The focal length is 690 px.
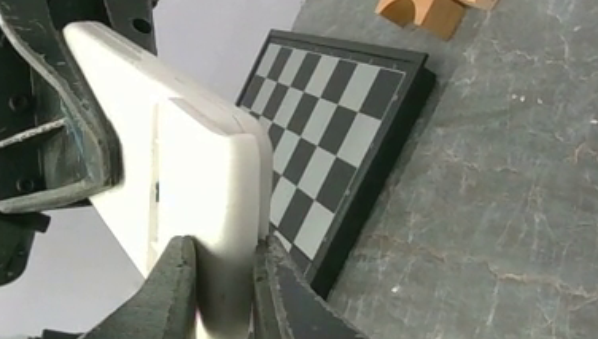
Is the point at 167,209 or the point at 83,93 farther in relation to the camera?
the point at 83,93

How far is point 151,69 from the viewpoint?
177mm

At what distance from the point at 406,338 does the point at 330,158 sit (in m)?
0.161

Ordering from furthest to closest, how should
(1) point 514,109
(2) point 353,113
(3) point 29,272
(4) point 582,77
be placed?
(3) point 29,272 → (2) point 353,113 → (1) point 514,109 → (4) point 582,77

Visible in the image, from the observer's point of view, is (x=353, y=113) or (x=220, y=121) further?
(x=353, y=113)

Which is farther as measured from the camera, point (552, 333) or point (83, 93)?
point (552, 333)

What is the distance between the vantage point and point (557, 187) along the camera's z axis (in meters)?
0.347

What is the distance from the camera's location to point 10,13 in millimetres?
228

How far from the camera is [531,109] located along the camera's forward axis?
1.253 ft

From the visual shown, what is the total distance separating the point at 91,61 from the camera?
205 millimetres

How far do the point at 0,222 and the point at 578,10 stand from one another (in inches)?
12.87

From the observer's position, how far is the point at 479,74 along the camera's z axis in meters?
0.433

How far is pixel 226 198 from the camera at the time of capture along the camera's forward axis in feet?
0.443

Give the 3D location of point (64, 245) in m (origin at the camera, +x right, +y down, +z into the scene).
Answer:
(-0.281, 0.091, 0.798)

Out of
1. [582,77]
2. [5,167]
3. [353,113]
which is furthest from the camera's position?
[353,113]

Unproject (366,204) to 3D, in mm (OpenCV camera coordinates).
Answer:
(44, 24, 471)

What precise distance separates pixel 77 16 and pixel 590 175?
0.240 m

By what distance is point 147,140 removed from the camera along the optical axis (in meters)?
0.167

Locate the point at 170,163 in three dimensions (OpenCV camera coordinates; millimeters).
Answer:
(-29, -1, 155)

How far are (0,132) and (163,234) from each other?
11.0 centimetres

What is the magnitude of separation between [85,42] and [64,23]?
51 mm

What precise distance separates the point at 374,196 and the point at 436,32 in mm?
118

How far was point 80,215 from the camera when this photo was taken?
79.6cm
